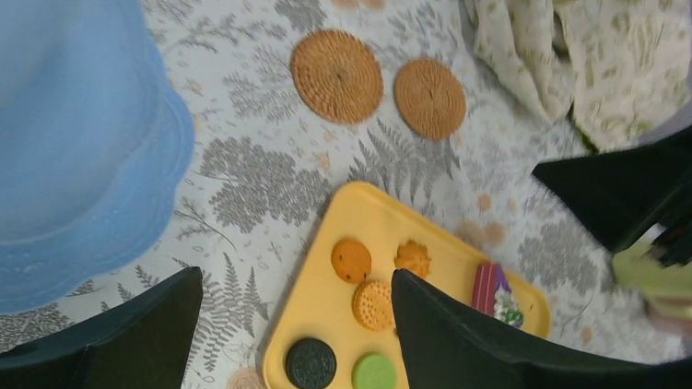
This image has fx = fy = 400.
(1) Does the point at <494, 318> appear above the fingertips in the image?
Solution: No.
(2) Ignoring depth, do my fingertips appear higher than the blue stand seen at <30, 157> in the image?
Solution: No.
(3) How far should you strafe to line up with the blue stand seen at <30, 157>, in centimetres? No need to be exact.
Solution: Best guess: 15 centimetres left.
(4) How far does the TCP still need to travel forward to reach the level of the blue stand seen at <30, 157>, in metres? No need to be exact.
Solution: 0.09 metres ahead.
